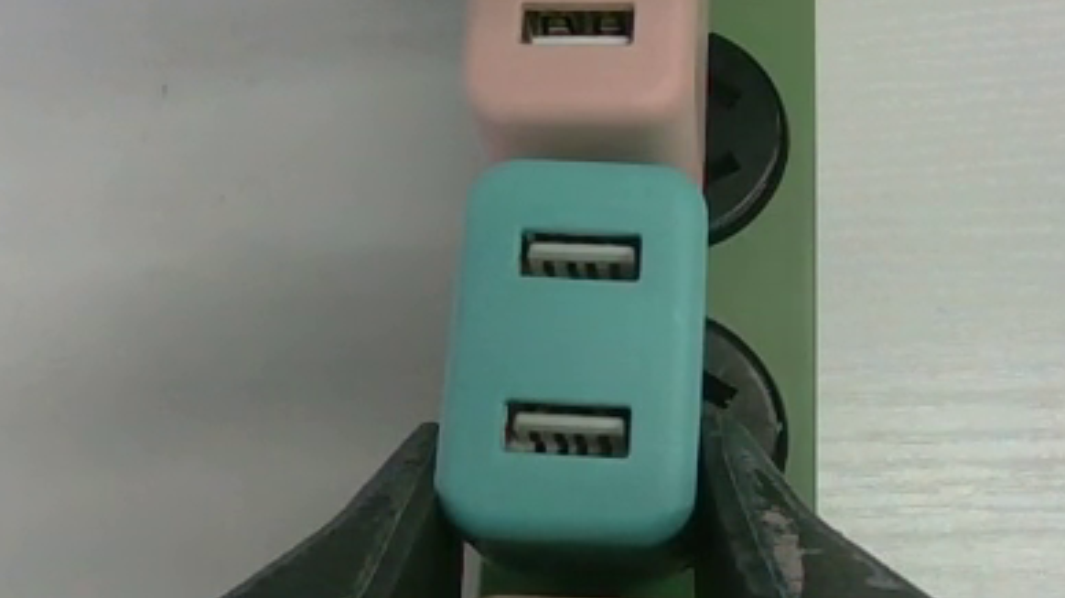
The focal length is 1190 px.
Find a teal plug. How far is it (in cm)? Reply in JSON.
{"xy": [580, 281], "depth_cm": 11.9}
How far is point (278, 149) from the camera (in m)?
0.23
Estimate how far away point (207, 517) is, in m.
0.20
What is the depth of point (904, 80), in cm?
21.8
